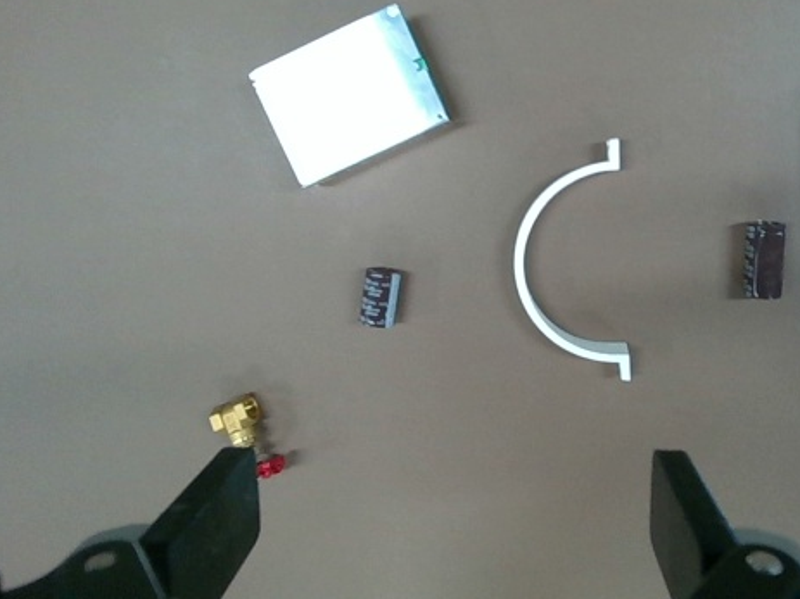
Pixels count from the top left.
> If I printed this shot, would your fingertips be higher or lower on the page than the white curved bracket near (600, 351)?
Lower
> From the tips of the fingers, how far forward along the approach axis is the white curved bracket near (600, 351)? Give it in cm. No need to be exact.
39 cm
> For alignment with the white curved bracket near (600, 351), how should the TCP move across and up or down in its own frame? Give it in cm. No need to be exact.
Right 10 cm and down 7 cm
